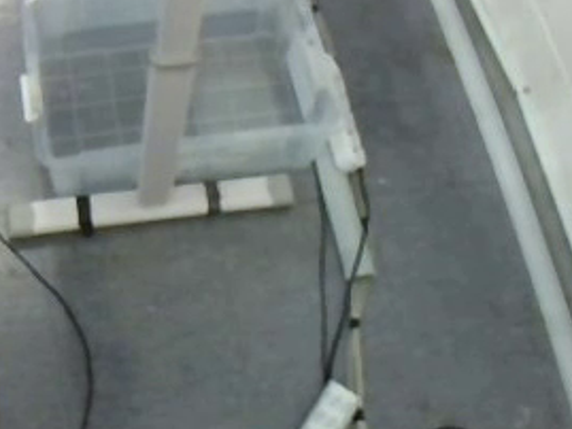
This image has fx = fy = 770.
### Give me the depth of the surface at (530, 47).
Maybe 1.49 metres.

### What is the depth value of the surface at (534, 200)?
I'd estimate 1.48 metres.

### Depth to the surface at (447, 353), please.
1.34 metres from the camera.

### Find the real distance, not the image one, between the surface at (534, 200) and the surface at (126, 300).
Looks like 0.80 metres.

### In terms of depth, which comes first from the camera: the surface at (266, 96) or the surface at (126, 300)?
The surface at (126, 300), I think.

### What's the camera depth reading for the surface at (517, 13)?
It's about 1.51 metres away.

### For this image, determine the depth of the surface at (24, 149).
Roughly 1.36 metres.

